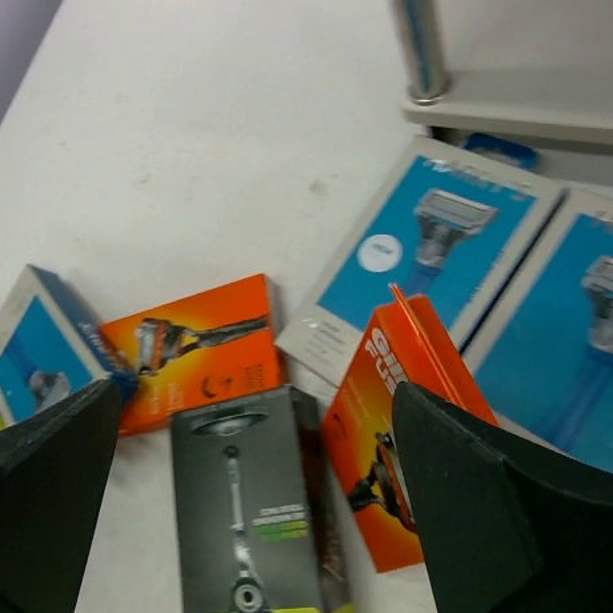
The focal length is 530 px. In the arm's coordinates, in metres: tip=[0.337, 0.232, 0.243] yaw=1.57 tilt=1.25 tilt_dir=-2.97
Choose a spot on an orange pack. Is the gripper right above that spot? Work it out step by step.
Orange pack: pixel (405, 345)
Spot straight below the gripper: (369, 437)
Gap right in the picture ≈ 0.034 m
Gap up in the picture ≈ 0.027 m
Picture right, in the arm's axes = (cos(yaw), sin(yaw)) = (cos(1.57), sin(1.57)) = (0.001, 1.000)
Picture up, in the arm's axes = (-sin(yaw), cos(yaw)) = (-1.000, 0.001)
Move = gap right * picture right + gap up * picture up = 0.034 * (0.001, 1.000) + 0.027 * (-1.000, 0.001) = (-0.027, 0.034) m
Target = tip + move = (0.337, 0.232) + (-0.027, 0.034) = (0.310, 0.266) m
Length of the move = sqrt((-0.027)^2 + 0.034^2) = 0.043 m
Lined up (within 0.02 m)? 0.043 >= 0.02, so no
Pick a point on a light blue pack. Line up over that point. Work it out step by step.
Light blue pack: pixel (455, 216)
Spot straight below the gripper: (369, 437)
Gap right in the picture ≈ 0.052 m
Gap up in the picture ≈ 0.152 m
Picture right, in the arm's axes = (cos(yaw), sin(yaw)) = (cos(1.57), sin(1.57)) = (0.001, 1.000)
Picture up, in the arm's axes = (-sin(yaw), cos(yaw)) = (-1.000, 0.001)
Move = gap right * picture right + gap up * picture up = 0.052 * (0.001, 1.000) + 0.152 * (-1.000, 0.001) = (-0.152, 0.052) m
Target = tip + move = (0.337, 0.232) + (-0.152, 0.052) = (0.185, 0.284) m
Length of the move = sqrt((-0.152)^2 + 0.052^2) = 0.161 m
Lined up before the move (within 0.02 m)? 0.161 >= 0.02, so no
